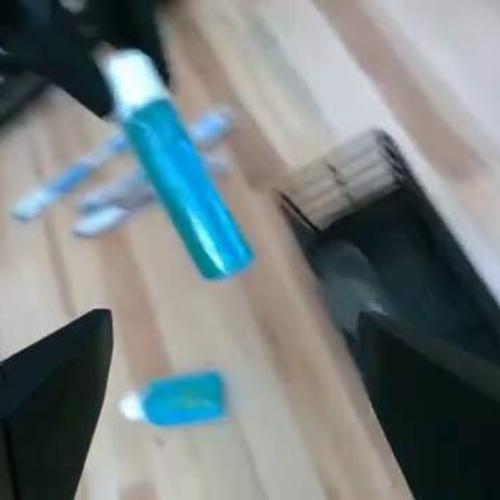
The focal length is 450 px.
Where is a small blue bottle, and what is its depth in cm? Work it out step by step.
Location: (181, 400)
Opposite edges: (168, 378), (175, 423)
Apparent size = sqrt((175 - 168)^2 + (423 - 378)^2) = 46 px
Physical size ≈ 3.7 cm
Distance = focal length * physical size / apparent size = 450 * 3.7 / 46 = 36.2 cm
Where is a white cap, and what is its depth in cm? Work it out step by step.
Location: (128, 67)
Opposite edges: (112, 88), (154, 68)
Apparent size = sqrt((154 - 112)^2 + (88 - 68)^2) = 47 px
Physical size ≈ 1.8 cm
Distance = focal length * physical size / apparent size = 450 * 1.8 / 47 = 17.2 cm
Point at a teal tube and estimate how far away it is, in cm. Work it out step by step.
Location: (217, 247)
Opposite edges: (142, 107), (232, 273)
Apparent size = sqrt((232 - 142)^2 + (273 - 107)^2) = 189 px
Physical size ≈ 6.9 cm
Distance = focal length * physical size / apparent size = 450 * 6.9 / 189 = 16.4 cm
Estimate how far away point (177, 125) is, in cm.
16.6
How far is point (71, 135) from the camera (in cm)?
54.6
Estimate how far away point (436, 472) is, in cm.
7.7
